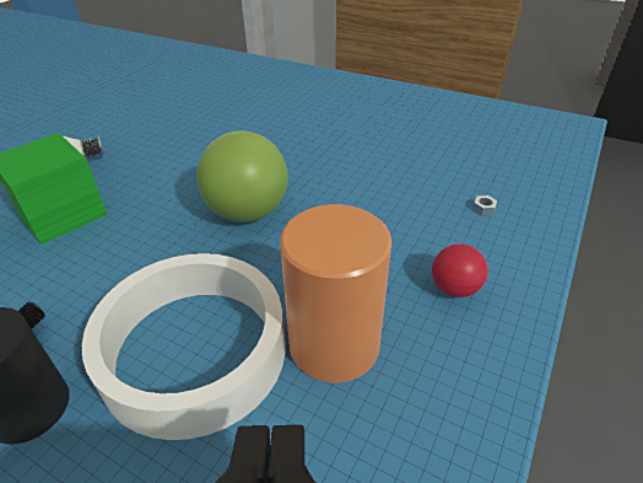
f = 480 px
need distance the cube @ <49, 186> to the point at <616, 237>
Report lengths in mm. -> ~1851 mm
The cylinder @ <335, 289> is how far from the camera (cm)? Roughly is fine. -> ~18 cm
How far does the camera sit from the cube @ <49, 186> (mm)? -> ~285 mm
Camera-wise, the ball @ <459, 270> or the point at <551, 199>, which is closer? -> The ball @ <459, 270>
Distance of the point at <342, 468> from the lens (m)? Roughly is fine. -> ~0.19 m
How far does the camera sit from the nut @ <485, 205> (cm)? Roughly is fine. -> ~31 cm
